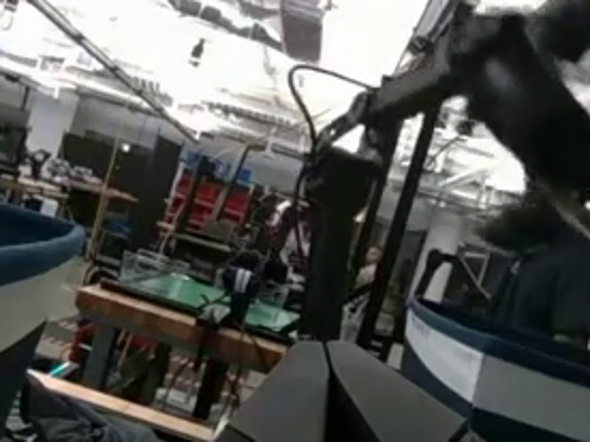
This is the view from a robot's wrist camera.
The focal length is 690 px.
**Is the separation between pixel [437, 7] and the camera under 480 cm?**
yes

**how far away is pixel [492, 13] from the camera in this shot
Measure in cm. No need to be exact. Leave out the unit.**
60

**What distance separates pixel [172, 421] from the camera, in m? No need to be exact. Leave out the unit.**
0.88

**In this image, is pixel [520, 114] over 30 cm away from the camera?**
yes

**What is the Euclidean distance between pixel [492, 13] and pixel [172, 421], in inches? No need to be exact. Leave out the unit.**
24

